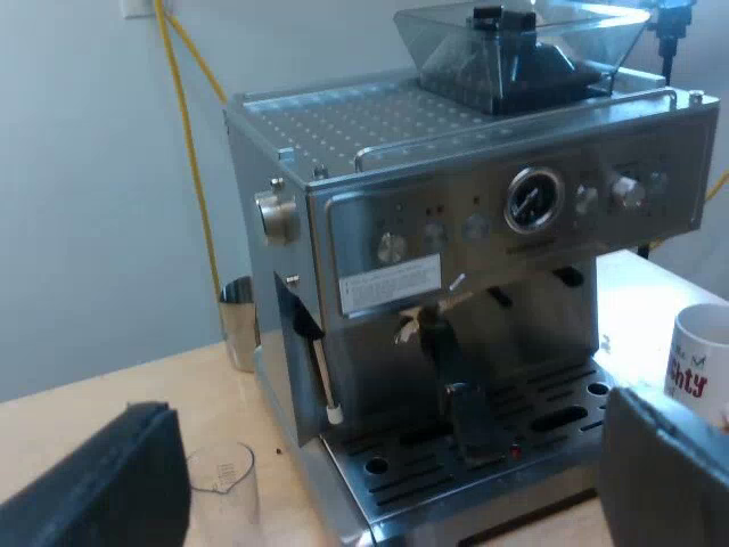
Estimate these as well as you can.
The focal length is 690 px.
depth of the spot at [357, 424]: 23.9in.
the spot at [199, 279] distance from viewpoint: 55.9in.
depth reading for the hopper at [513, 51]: 18.7in.
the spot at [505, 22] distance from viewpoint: 19.1in.
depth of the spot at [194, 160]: 51.1in.
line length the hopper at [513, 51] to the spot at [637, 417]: 16.4in.
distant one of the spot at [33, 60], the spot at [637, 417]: The spot at [33, 60].
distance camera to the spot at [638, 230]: 19.6in.
